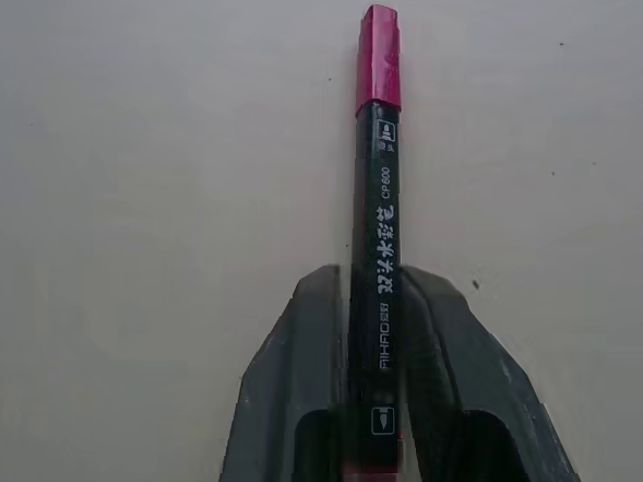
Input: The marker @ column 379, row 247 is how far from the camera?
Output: ~9.9 cm
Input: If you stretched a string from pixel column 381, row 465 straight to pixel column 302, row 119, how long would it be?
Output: ~8.7 cm
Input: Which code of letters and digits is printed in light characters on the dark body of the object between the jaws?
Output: CP600
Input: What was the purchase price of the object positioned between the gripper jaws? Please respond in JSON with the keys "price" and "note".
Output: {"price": null, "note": "The price cannot be determined from the photo."}
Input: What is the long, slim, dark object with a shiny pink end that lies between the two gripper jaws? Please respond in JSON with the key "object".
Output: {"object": "marker pen"}
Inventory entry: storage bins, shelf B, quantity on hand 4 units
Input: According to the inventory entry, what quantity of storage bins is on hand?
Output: 4 units
